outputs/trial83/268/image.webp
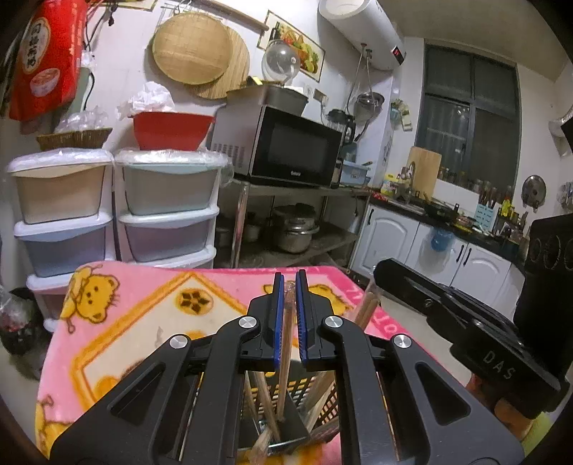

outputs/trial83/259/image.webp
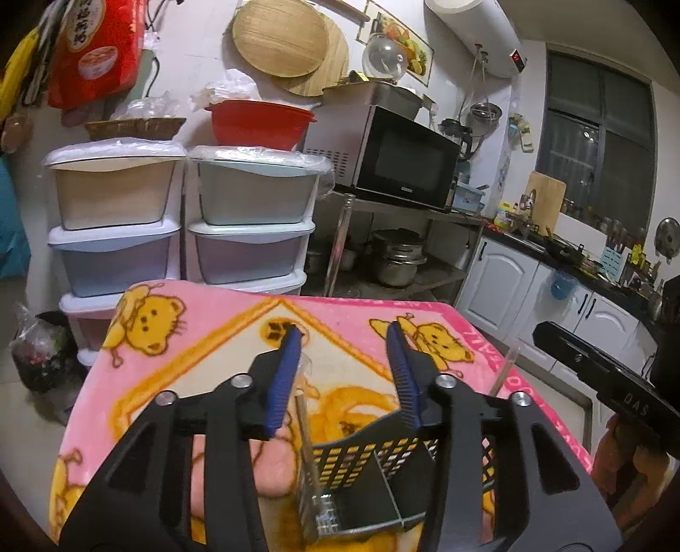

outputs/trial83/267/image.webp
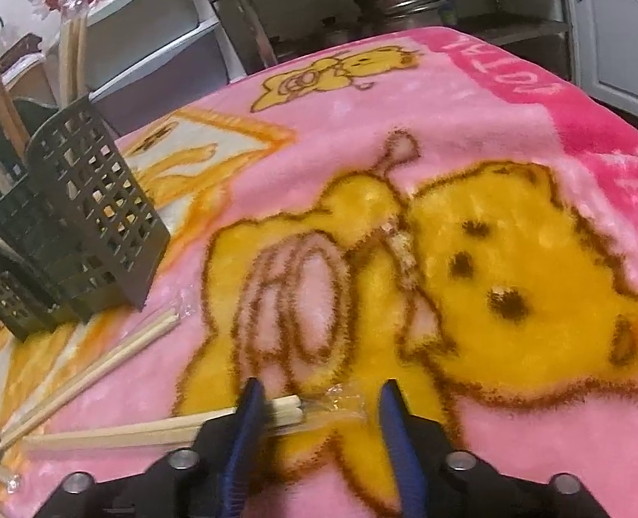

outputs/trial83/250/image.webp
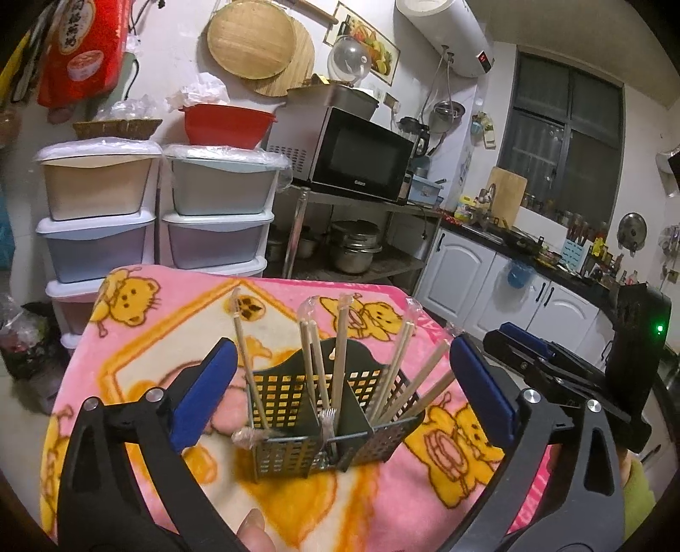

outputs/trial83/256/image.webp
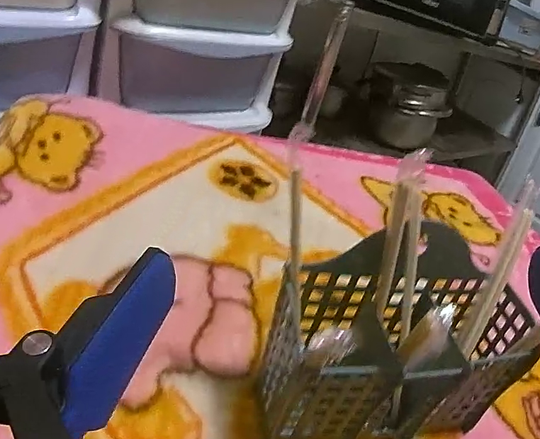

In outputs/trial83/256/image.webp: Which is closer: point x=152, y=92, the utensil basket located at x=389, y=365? the utensil basket located at x=389, y=365
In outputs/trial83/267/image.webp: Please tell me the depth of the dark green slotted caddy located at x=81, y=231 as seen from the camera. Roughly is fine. around 17 cm
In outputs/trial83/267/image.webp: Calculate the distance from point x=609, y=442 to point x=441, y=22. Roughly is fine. around 101 cm
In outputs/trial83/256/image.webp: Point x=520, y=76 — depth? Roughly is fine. around 148 cm
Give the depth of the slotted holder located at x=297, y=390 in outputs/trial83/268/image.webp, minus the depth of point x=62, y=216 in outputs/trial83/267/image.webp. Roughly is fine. 6 cm
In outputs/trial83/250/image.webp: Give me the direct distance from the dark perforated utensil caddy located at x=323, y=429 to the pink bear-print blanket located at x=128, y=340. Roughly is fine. around 36 cm
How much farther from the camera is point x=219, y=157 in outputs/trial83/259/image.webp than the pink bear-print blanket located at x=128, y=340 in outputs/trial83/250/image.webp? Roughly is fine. 13 cm
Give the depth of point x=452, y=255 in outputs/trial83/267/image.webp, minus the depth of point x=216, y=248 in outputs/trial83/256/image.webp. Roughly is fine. -29 cm
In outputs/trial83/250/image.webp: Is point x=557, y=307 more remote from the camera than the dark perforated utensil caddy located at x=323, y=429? yes
